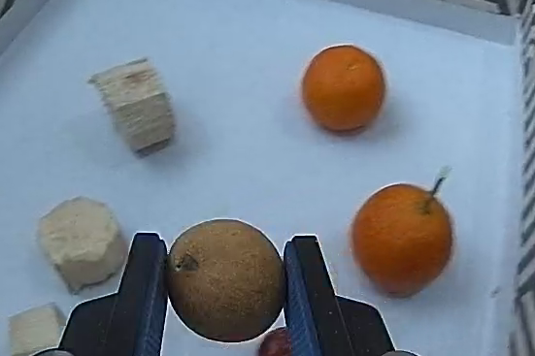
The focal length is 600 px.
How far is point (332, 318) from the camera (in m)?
0.09
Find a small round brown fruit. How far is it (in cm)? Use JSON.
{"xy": [220, 270], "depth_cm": 10.9}
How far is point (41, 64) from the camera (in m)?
0.25
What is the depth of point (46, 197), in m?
0.21
